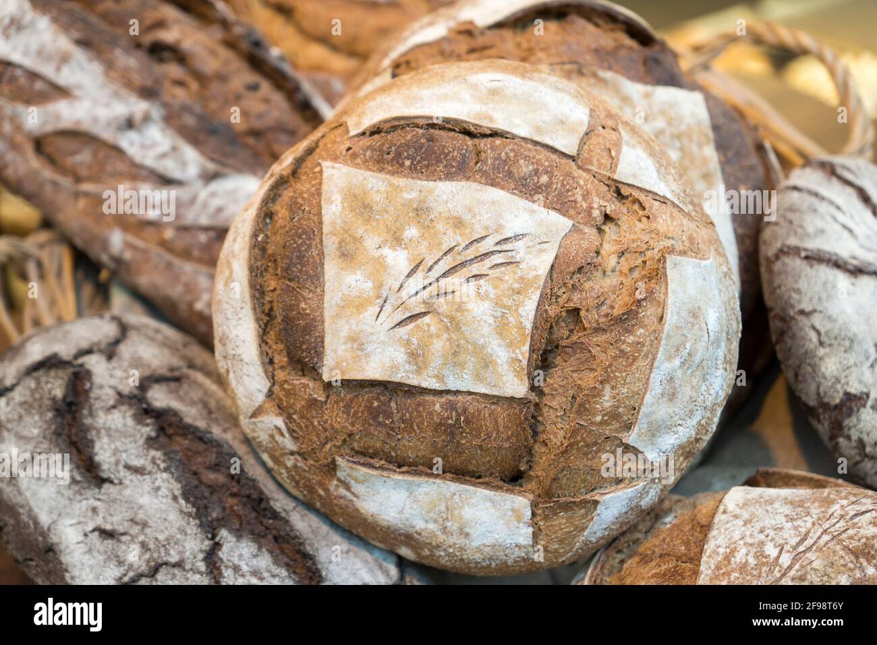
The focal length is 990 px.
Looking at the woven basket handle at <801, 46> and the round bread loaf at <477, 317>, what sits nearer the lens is the round bread loaf.
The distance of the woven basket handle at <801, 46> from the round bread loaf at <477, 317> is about 38 cm.
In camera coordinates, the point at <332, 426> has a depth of 48 cm.
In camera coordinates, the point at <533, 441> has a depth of 47 cm.
